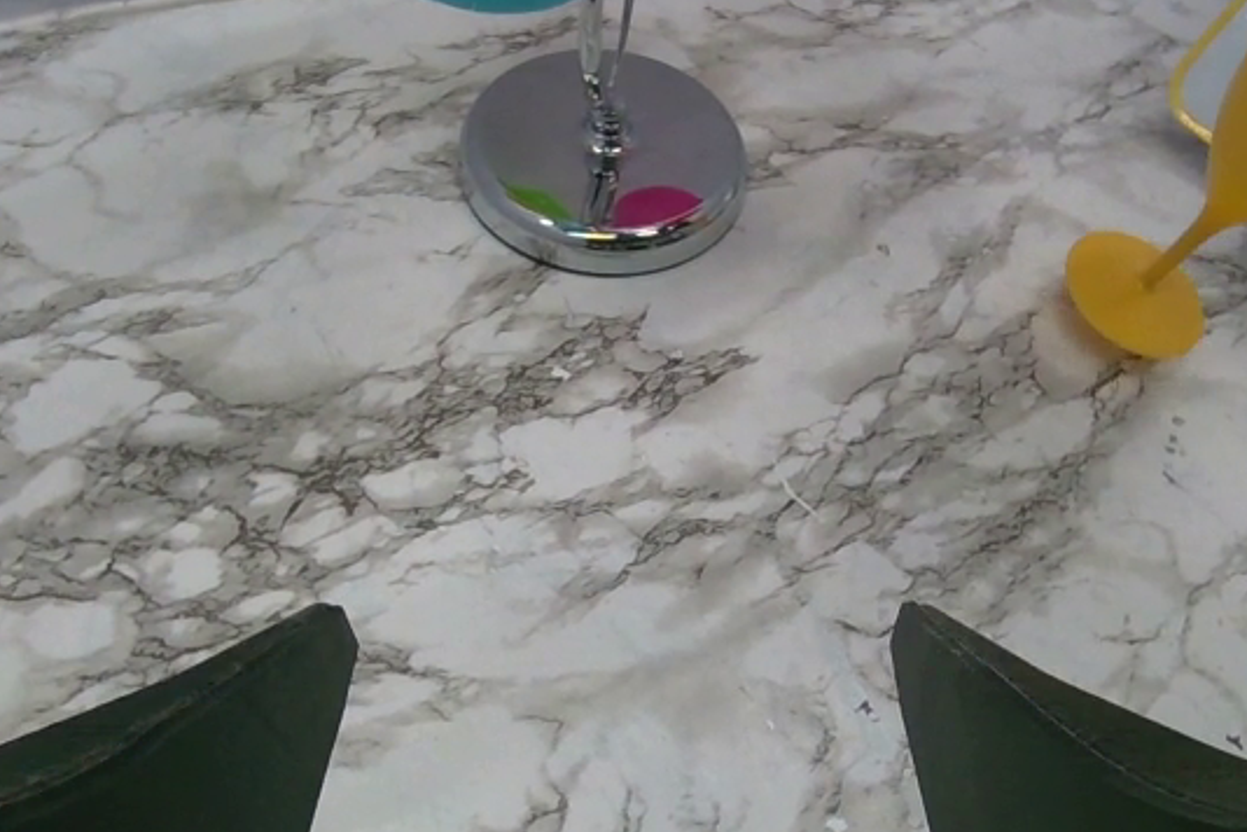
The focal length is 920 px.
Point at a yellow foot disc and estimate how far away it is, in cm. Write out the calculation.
Pixel: (1157, 321)
Endpoints: (1076, 243), (1189, 347)
Apparent span = sqrt((1189 - 1076)**2 + (347 - 243)**2) = 154 px
True span ~ 7.4 cm
Distance from the camera = focal length * true span / apparent span = 920 * 7.4 / 154 = 44.2 cm
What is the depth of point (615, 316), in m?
0.434
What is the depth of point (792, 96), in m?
0.523
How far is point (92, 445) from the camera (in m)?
0.374
